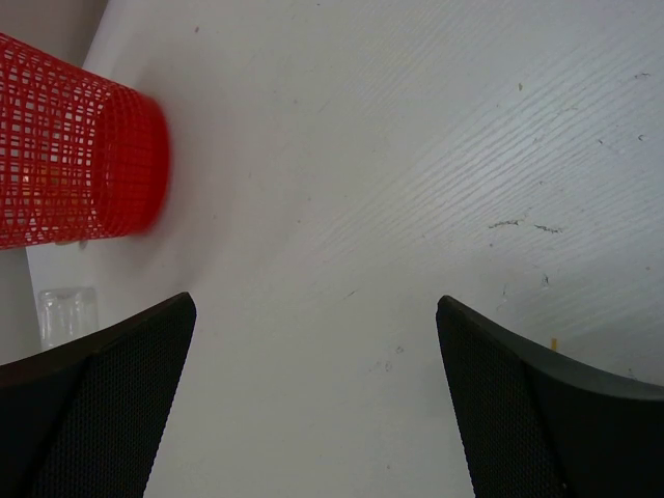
Input: Tell which is farther away: point (x=521, y=158) or point (x=193, y=88).
Output: point (x=193, y=88)
Input: Tell which is farther away: point (x=302, y=432) or point (x=577, y=470).
Output: point (x=302, y=432)
Input: Tell which is farther away: point (x=76, y=251) or point (x=443, y=122).
Output: point (x=76, y=251)
Input: 0.9 meters — is point (x=240, y=477) closer than that to the camera?
Output: yep
Input: How far do you reckon point (x=577, y=470) is from point (x=193, y=88)?
Output: ~0.439 meters
Input: How far does point (x=302, y=432) sit from point (x=76, y=251)?
Output: ~0.530 meters
